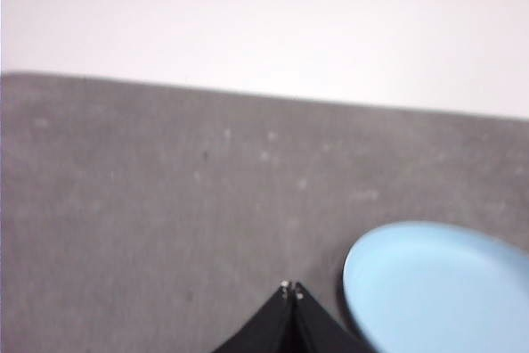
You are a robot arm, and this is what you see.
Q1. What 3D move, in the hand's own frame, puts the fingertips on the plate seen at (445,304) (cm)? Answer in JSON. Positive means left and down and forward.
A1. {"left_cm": -12.8, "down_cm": 11.7, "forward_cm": 17.6}

